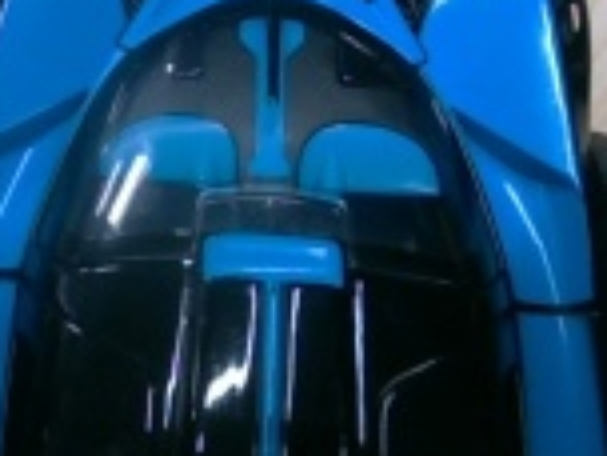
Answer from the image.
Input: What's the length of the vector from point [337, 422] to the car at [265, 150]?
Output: 2.3cm
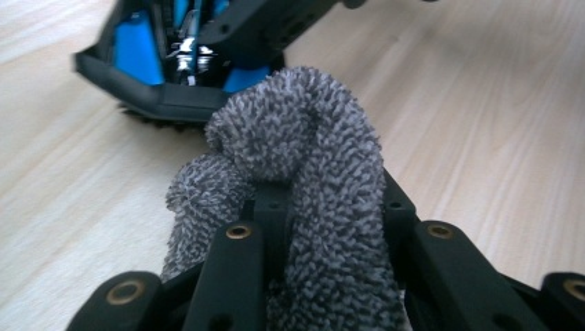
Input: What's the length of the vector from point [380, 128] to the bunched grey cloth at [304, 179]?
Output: 8.6cm
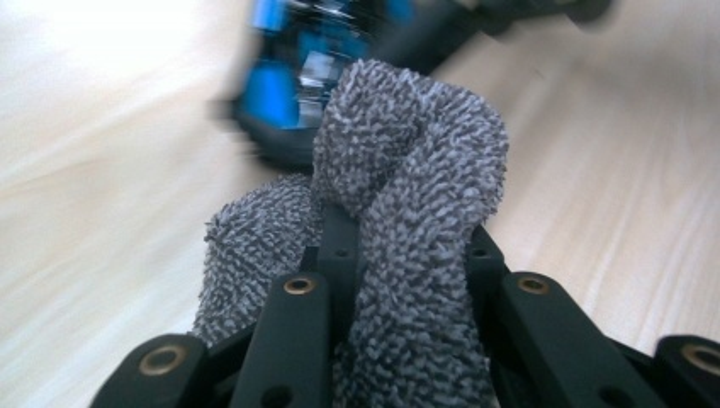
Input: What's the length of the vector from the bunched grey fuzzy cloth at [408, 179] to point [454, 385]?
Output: 3.9cm
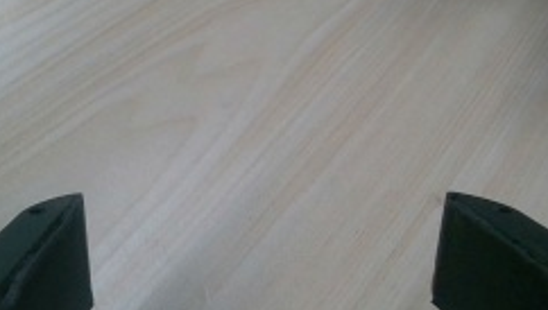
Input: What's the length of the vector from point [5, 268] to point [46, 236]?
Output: 1.2cm
